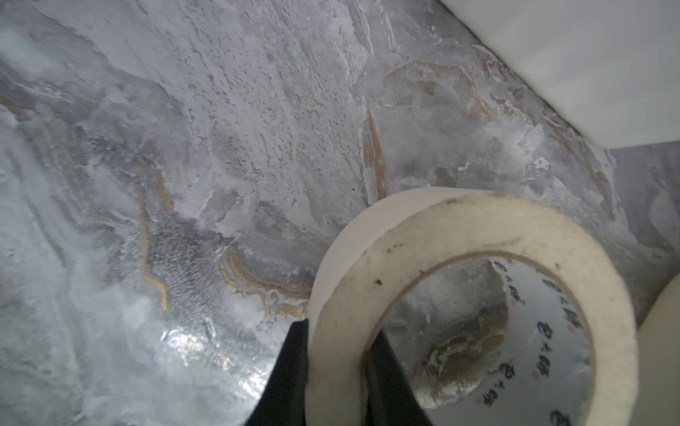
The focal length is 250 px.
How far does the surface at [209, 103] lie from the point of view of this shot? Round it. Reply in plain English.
From the viewpoint of this photo, the surface at [209, 103] is 13cm away.
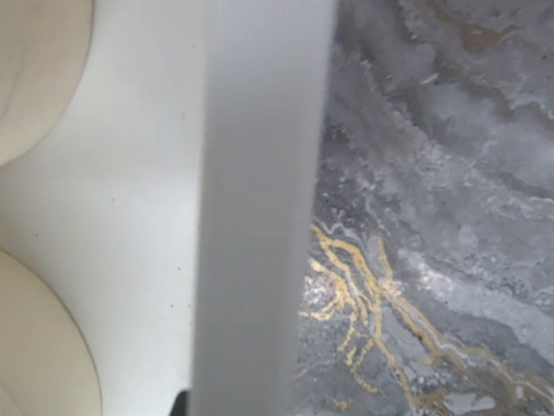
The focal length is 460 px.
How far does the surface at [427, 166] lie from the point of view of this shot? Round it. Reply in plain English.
From the viewpoint of this photo, the surface at [427, 166] is 15cm away.
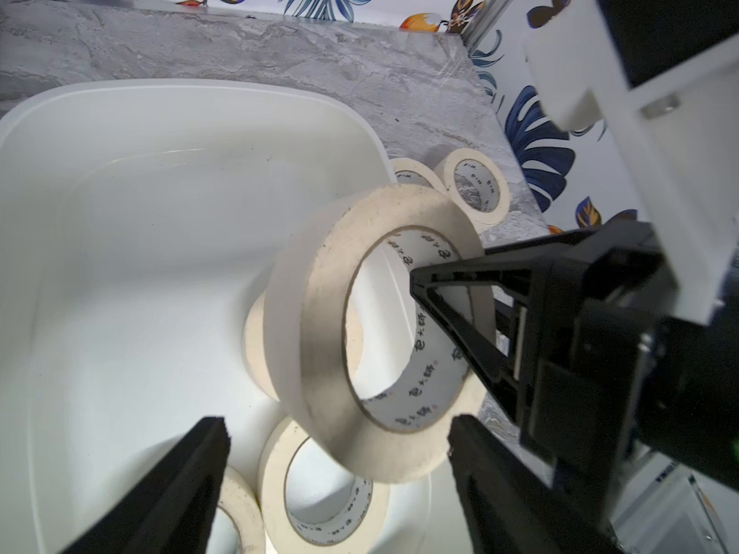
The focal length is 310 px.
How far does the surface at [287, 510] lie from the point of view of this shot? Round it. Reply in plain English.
From the viewpoint of this photo, the surface at [287, 510] is 26cm away.
